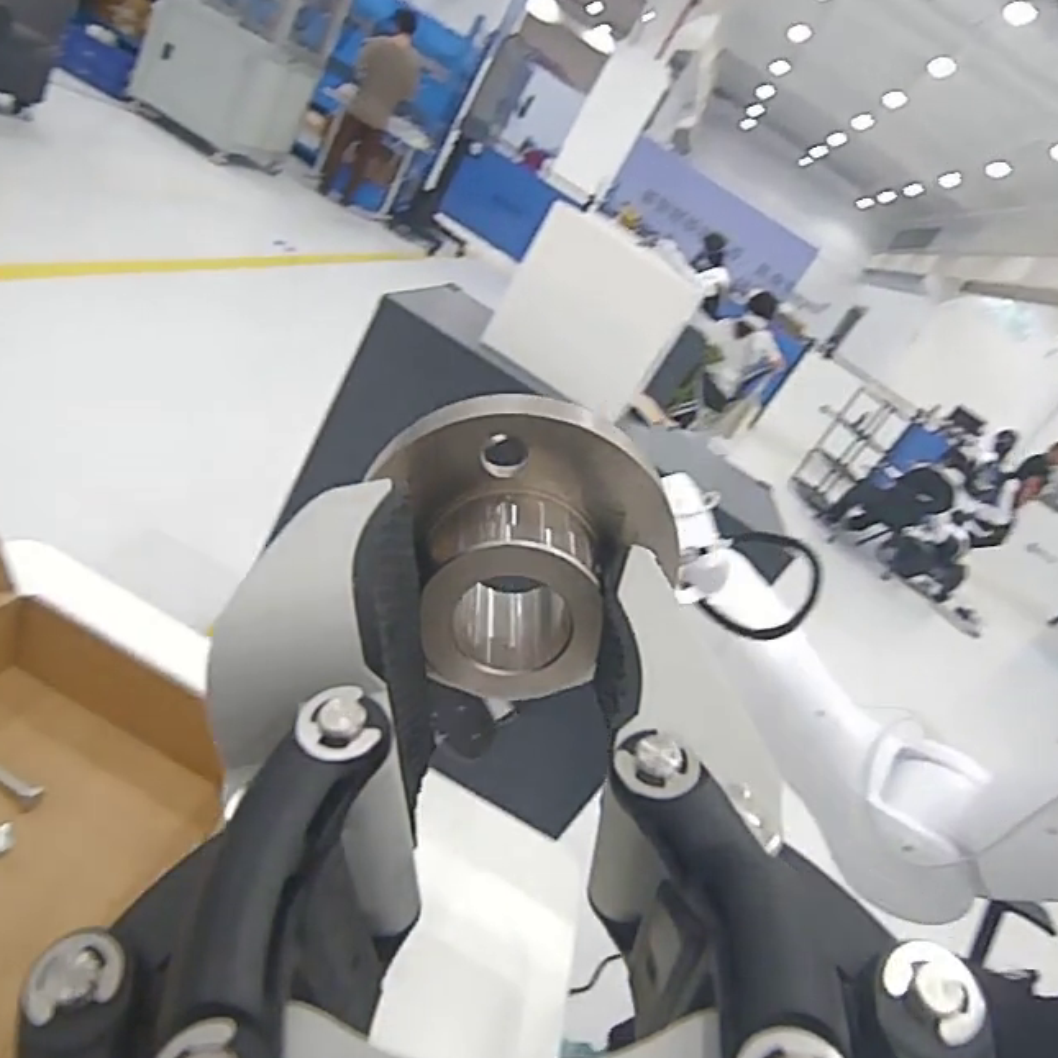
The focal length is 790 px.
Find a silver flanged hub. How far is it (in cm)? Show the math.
Position in the image: (532, 494)
Opposite edges: (490, 397), (579, 683)
Span in the image = sqrt((579 - 490)^2 + (683 - 397)^2) = 300 px
Actual span ≈ 5.3 cm
Depth = focal length * actual span / span in the image = 790 * 5.3 / 300 = 14.0 cm
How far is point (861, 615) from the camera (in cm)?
444.1
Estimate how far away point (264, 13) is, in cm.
516.4
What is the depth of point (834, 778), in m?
0.567
